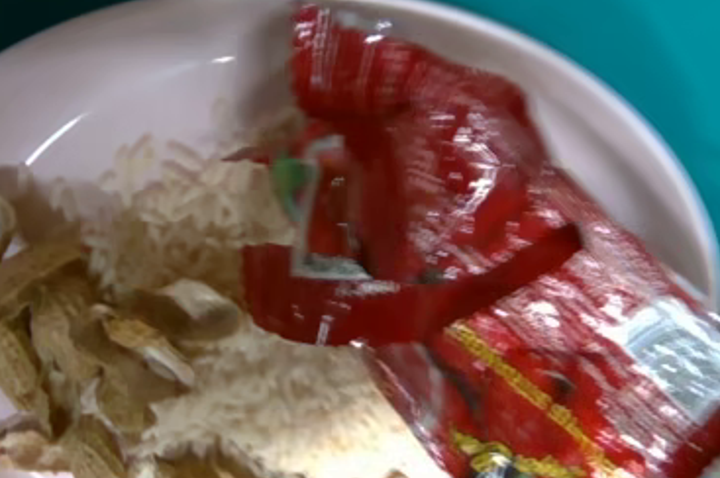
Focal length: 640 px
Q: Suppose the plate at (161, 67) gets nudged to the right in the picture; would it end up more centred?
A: Yes
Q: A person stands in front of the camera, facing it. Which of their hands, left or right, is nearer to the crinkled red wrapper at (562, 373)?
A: Left
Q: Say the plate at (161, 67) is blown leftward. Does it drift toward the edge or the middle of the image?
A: The edge
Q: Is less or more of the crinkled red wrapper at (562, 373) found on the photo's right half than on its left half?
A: More
